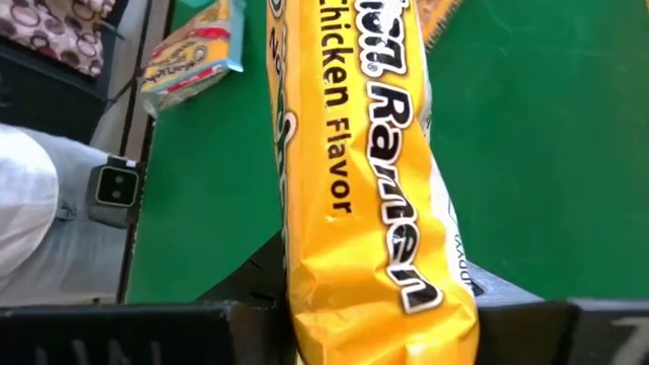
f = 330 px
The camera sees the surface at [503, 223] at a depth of 21.1 cm.
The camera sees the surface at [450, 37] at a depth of 25.9 cm.
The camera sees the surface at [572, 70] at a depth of 21.1 cm.
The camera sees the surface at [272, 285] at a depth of 6.6 cm.
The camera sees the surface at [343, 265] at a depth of 5.7 cm.
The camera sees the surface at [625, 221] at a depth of 18.1 cm.
